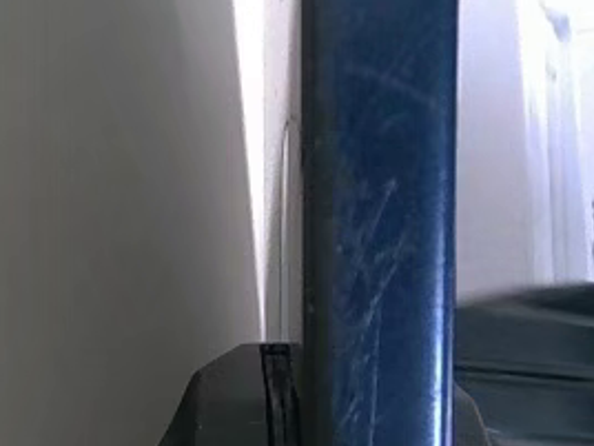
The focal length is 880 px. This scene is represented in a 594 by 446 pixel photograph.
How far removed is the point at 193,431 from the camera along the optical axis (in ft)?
0.24

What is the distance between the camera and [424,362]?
57 mm

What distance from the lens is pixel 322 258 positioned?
0.06 metres

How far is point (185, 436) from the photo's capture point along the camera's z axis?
0.239 feet

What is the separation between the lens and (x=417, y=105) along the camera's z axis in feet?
0.19

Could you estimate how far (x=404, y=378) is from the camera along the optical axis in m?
0.06

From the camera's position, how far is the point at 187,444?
0.233 ft

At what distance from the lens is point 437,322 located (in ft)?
0.19
